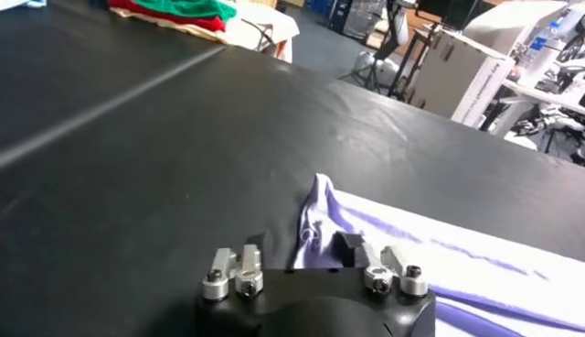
Input: Compute the depth of the spot at pixel (40, 38) in camera coordinates. Measure in centimeters. Round it.
Output: The depth is 40 cm.
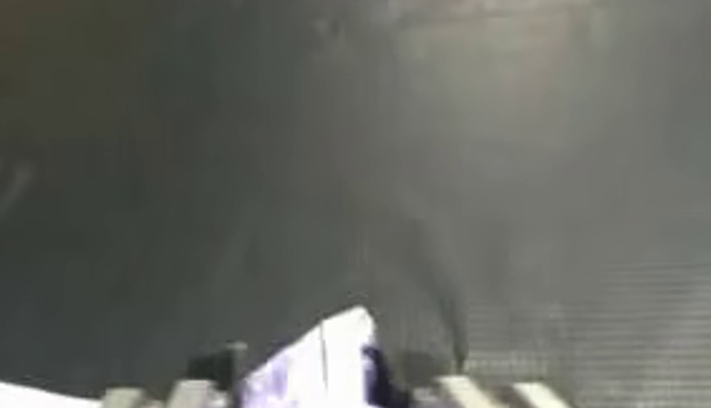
Input: Compute the depth of the spot at pixel (23, 283) in camera coordinates. Measure in centimeters. Round it.
Output: The depth is 28 cm.
